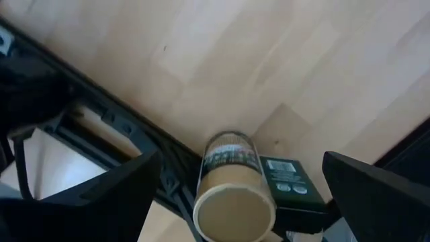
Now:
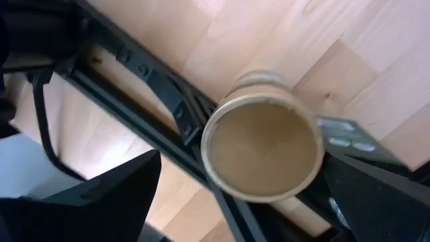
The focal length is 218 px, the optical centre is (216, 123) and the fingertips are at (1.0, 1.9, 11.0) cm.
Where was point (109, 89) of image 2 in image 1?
[92, 141]
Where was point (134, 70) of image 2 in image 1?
[118, 129]
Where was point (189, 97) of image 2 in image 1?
[167, 150]
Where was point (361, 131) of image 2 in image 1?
[300, 171]
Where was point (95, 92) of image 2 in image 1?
[78, 144]
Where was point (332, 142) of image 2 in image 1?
[279, 187]
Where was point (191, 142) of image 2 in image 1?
[173, 192]
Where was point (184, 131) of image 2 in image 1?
[167, 183]
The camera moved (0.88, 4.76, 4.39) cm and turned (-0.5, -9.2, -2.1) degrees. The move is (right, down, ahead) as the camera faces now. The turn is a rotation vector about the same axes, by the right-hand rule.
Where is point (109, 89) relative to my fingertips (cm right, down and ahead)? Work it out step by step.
Same point in image 1: (92, 141)
Lens distortion: small
Without the rotation = (92, 141) rotated by (0.5, 9.2, 2.1) degrees = (134, 134)
Disparity in y = 134 - 89 = 45 px
Pixels from centre = 134 - 123 = 11 px
Depth = (focal length · move down - pixels from centre · move ahead) / disparity = (218 · 4.76 - 11 · 4.39) / 45 = (1037.68 - 48.29) / 45 = 989.39 / 45 = 22.0 cm
Right of the camera ≈ -11.0 cm
Down from the camera ≈ -3.4 cm
From the fingertips = (right, down, depth) - fingertips = (-11.0, -3.4, 22.0) - (1.0, 1.9, 11.0) = (-12.0, -5.3, 11.0) cm
Between the fingers? no
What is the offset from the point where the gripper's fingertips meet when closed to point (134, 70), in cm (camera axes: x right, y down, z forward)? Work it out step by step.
Same point in image 1: (118, 129)
Lens distortion: small
Without the rotation = (118, 129) rotated by (0.5, 9.2, 2.1) degrees = (157, 124)
Disparity in y = 124 - 70 = 54 px
Pixels from centre = 124 - 123 = 1 px
Depth = (focal length · move down - pixels from centre · move ahead) / disparity = (218 · 4.76 - 1 · 4.39) / 54 = (1037.68 - 4.39) / 54 = 1033.29 / 54 = 19.1 cm
Right of the camera = (x - centre x) · depth / focal length = (134 - 216) · 19.1 / 218 = -7.2 cm
Down from the camera = (y - centre y) · depth / focal length = (70 - 123) · 19.1 / 218 = -4.6 cm
From the fingertips = (right, down, depth) - fingertips = (-7.2, -4.6, 19.1) - (1.0, 1.9, 11.0) = (-8.2, -6.5, 8.1) cm
Between the fingers? no
